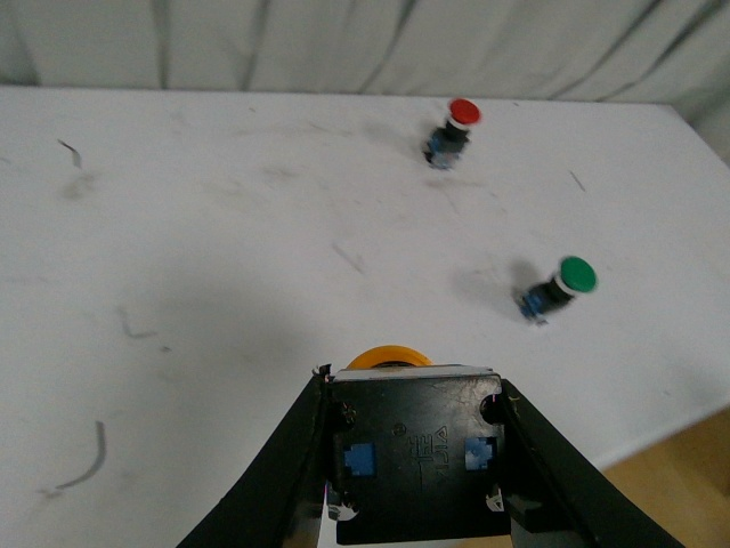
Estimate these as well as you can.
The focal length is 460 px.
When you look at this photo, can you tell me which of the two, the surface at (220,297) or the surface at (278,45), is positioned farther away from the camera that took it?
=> The surface at (278,45)
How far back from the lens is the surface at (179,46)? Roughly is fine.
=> 17 inches
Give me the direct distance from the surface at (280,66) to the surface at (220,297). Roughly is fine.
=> 11 inches
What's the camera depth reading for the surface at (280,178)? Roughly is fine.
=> 18 inches
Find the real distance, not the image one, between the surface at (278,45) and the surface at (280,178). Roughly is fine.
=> 5 inches
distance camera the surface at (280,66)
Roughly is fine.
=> 19 inches
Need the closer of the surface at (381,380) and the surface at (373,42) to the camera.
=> The surface at (381,380)
